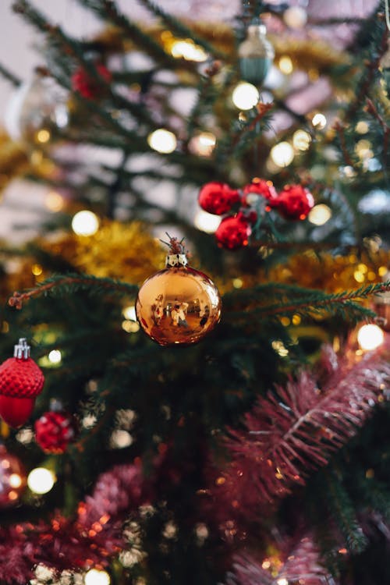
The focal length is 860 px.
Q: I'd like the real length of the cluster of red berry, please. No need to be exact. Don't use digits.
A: Eight centimetres
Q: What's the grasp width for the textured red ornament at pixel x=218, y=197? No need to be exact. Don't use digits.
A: Three centimetres
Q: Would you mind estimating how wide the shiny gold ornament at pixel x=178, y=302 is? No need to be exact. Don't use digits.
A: Five centimetres
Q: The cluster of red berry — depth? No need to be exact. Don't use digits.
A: Sixty-four centimetres
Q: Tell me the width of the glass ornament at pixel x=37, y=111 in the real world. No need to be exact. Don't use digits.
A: Seven centimetres
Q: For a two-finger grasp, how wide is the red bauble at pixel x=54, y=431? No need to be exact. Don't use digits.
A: Three centimetres
